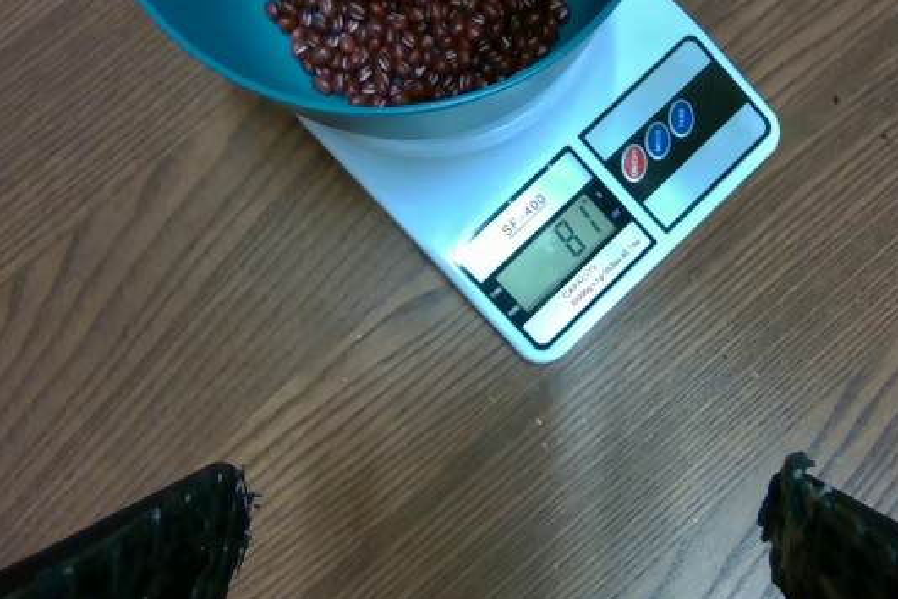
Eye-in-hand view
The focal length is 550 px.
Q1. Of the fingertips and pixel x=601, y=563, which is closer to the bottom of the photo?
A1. pixel x=601, y=563

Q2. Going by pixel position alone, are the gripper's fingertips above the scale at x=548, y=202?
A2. no

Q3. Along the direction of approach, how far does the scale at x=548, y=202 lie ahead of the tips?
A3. 6.0 in

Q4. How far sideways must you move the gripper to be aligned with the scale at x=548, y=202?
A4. 0.6 in to the right

